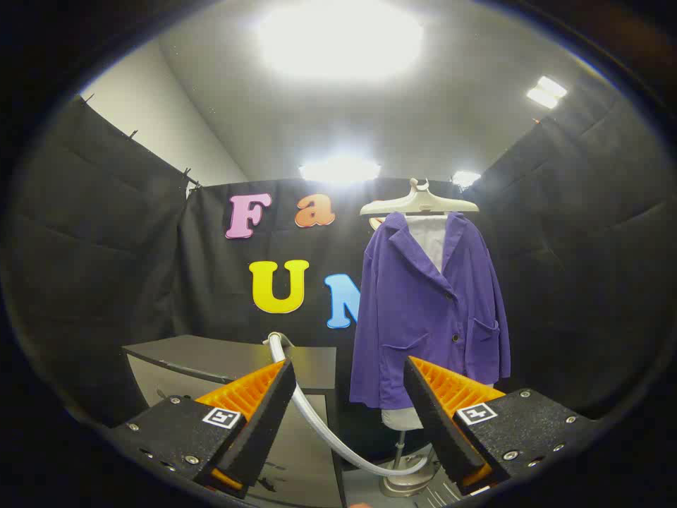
### Give the depth of the purple jacket at pixel (427, 310) relative to the camera. Answer in centimeters. Roughly is fine.
53

### I wonder if the pale dress form at pixel (429, 236) is further away from the camera than the surface at (467, 329). Return a boolean.
True

### Tell me if the dark table at pixel (219, 356) is nearer to the camera than 67 centimetres. Return a boolean.
True

### How far is the surface at (199, 153) from where the picture was taken? Answer in centimeters. Roughly is fine.
193

### Which is farther away in this picture, the surface at (285, 233) or the surface at (517, 262)?
surface at (285, 233)

### Give the depth of the surface at (379, 142) relative to the camera. Answer in centimeters. Roughly is fine.
269

### The surface at (350, 221) is how far from the camera? Answer in centimeters. Roughly is fine.
127

### What is the depth value of the surface at (367, 257)? Answer in centimeters. Roughly is fine.
62

